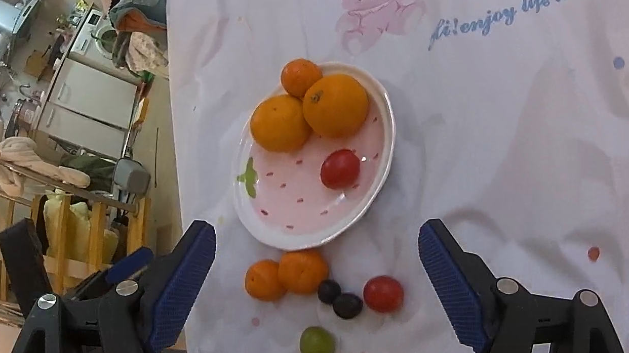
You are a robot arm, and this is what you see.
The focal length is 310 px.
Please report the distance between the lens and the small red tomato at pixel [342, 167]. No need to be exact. About 271 mm
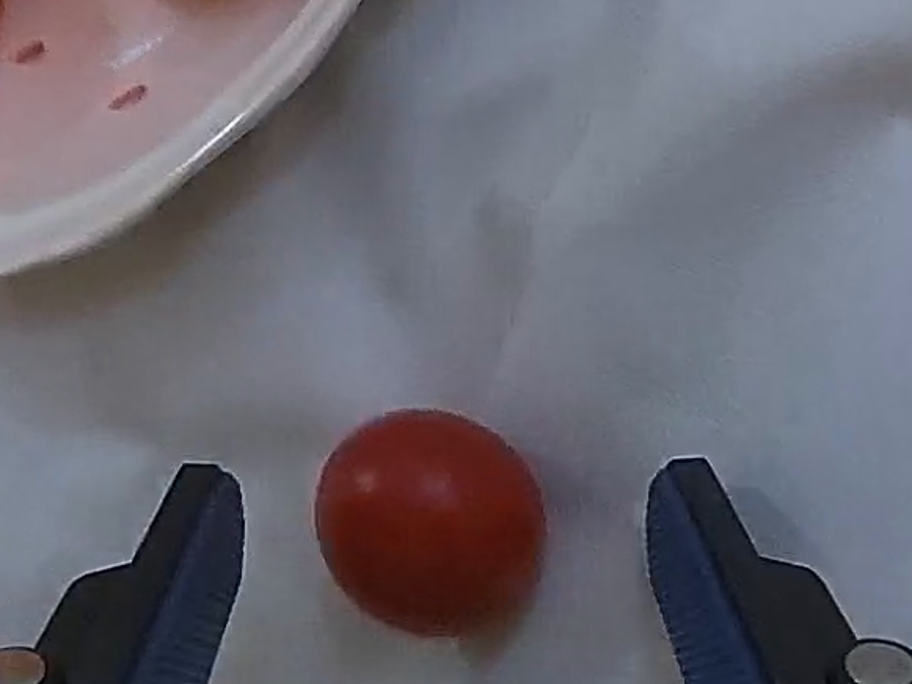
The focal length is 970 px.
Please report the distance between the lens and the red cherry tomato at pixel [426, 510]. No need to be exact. About 119 mm
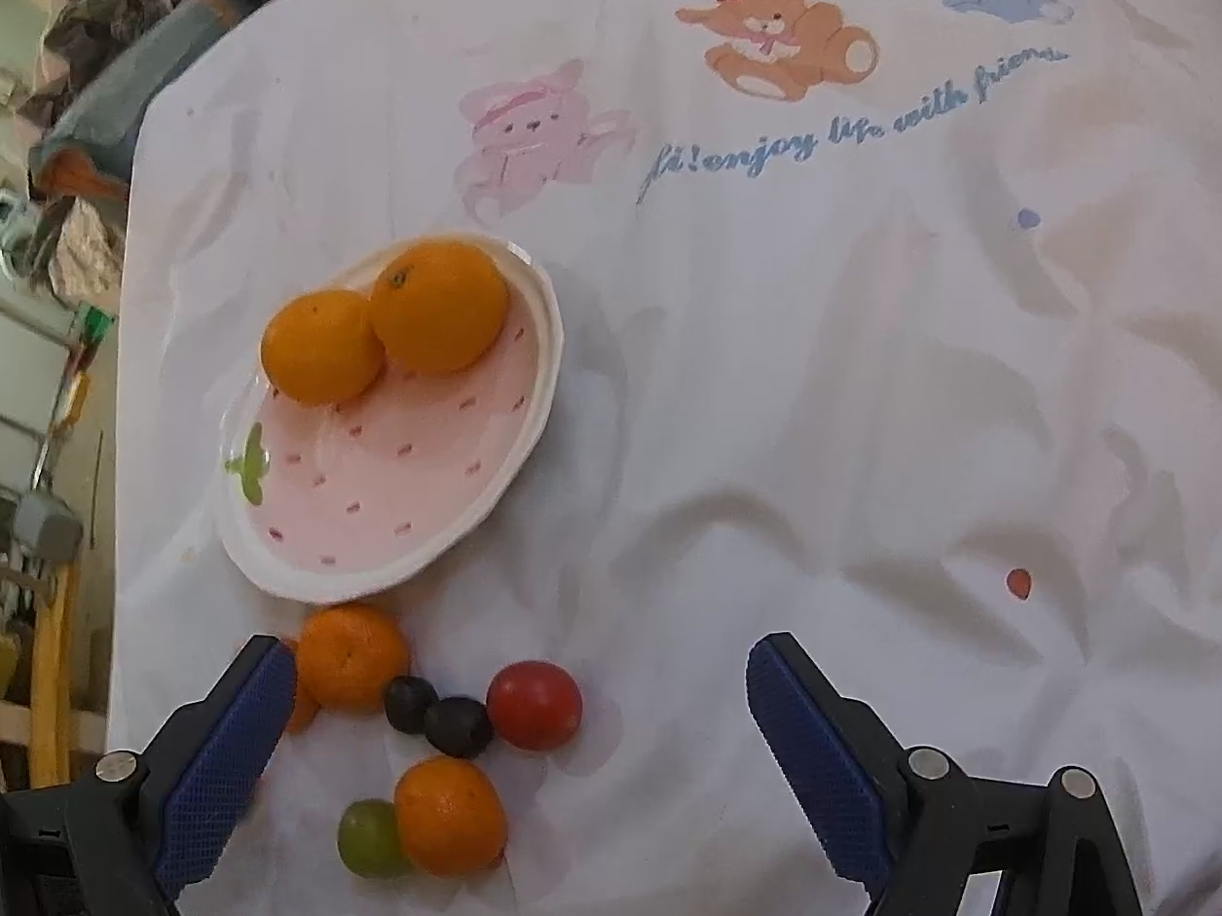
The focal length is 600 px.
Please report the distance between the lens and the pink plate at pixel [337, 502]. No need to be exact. About 280 mm
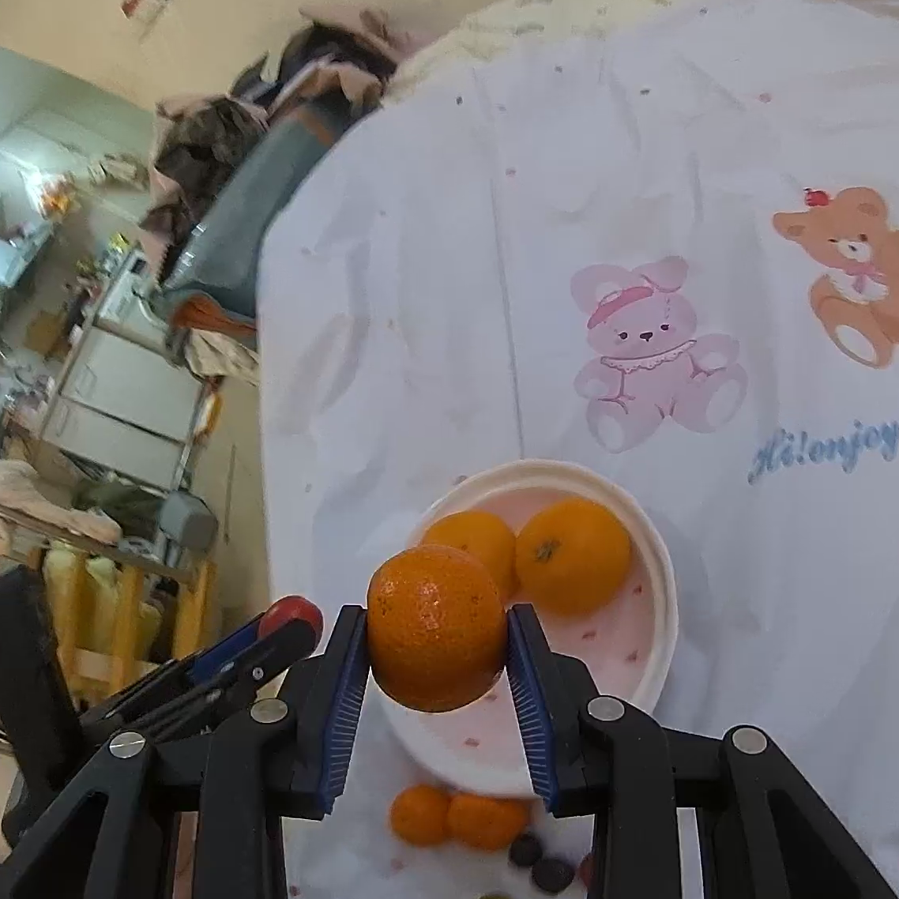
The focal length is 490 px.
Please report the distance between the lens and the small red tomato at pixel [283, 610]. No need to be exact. About 234 mm
